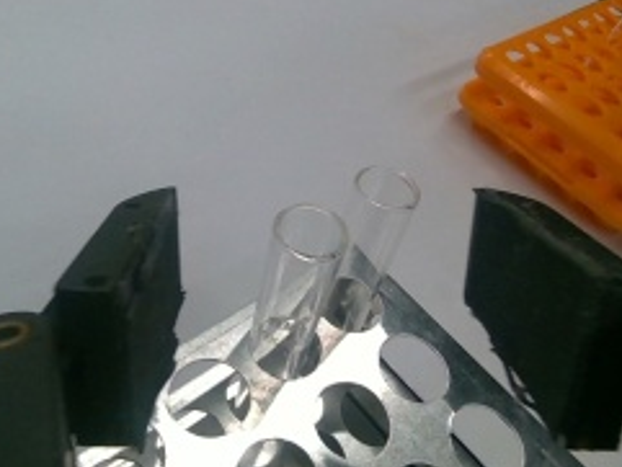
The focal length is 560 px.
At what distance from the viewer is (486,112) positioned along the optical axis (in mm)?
329

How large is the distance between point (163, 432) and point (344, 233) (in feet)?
0.189

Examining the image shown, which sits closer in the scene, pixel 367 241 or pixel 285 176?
pixel 367 241

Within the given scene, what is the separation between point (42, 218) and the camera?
0.752 feet

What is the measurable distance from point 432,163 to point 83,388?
27.1cm

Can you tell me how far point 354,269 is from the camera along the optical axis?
14.0cm

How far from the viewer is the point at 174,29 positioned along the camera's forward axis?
338mm

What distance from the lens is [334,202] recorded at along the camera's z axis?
0.281 metres

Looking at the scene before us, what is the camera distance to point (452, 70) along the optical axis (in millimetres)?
388

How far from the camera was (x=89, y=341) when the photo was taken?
0.237 ft

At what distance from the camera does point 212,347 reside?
0.436ft

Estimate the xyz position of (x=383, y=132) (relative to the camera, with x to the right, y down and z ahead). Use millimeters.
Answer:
(41, -58, 326)

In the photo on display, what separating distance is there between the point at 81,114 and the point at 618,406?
0.262 meters

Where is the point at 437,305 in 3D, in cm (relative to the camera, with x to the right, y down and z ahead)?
(5.6, 3.2, 25.8)

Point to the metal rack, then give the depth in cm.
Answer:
(419,427), 13.5 cm

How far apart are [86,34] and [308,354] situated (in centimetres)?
26.1

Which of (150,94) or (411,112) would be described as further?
(411,112)
